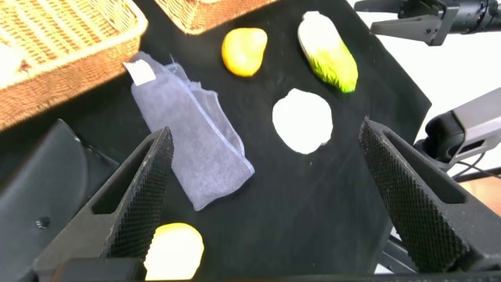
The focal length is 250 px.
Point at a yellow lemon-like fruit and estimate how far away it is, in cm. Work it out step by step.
Pixel: (244, 42)
Edges: (236, 75), (248, 28)
Apparent size = √((248 − 236)² + (75 − 28)²) = 49 px
True size ≈ 7.2 cm
Depth = focal length × true size / apparent size = 250 × 7.2 / 49 = 36.7 cm
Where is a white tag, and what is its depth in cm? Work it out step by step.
Pixel: (139, 70)
Edges: (135, 62), (145, 82)
Apparent size = √((145 − 135)² + (82 − 62)²) = 22 px
True size ≈ 2.8 cm
Depth = focal length × true size / apparent size = 250 × 2.8 / 22 = 31.8 cm
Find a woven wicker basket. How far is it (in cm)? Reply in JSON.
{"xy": [75, 36], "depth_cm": 31.0}
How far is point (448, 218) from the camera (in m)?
0.070
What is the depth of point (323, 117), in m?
0.417
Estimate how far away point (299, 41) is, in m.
0.535
